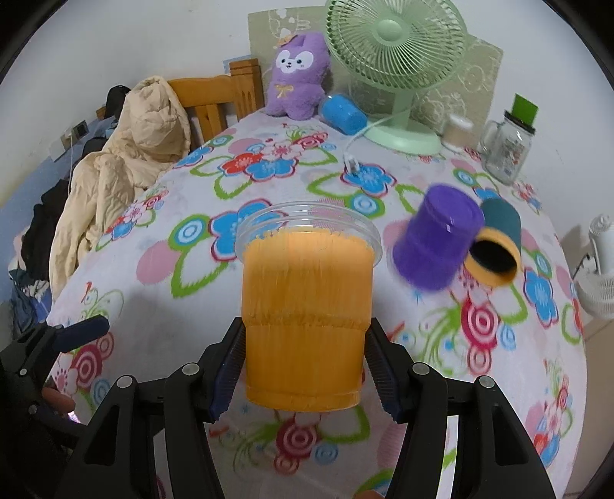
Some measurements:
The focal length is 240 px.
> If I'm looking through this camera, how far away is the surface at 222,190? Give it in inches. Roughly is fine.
11 in
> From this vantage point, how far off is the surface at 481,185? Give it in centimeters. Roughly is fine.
31 cm
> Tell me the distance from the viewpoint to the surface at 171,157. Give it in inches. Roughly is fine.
25 in
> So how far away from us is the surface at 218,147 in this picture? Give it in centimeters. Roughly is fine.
38 cm
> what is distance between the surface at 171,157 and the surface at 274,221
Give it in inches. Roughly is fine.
29 in
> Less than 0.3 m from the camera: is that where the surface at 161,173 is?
no
